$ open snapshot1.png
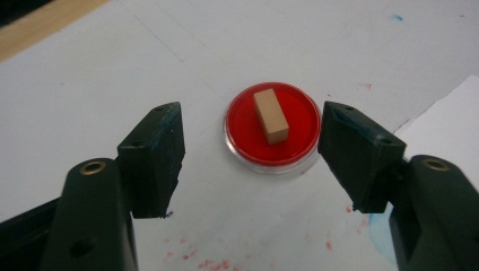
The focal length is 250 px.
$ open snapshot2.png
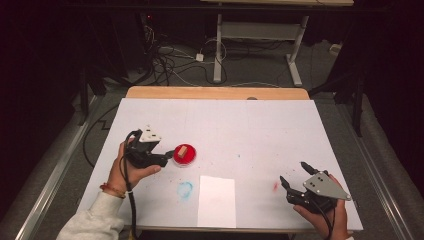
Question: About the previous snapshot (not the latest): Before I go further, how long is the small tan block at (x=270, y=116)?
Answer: I make the small tan block at (x=270, y=116) about 3.9 centimeters.

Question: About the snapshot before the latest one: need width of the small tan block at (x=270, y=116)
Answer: Around 1.7 centimeters across.

